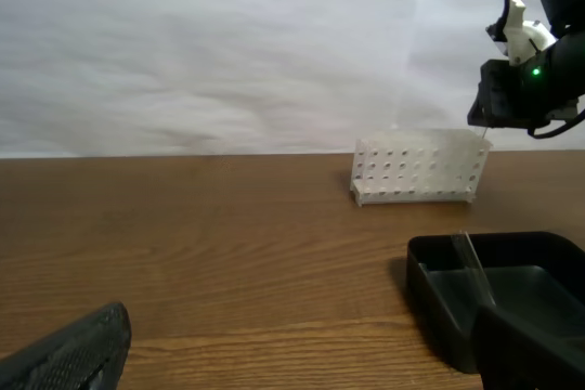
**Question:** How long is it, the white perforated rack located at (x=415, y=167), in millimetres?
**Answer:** 187 mm

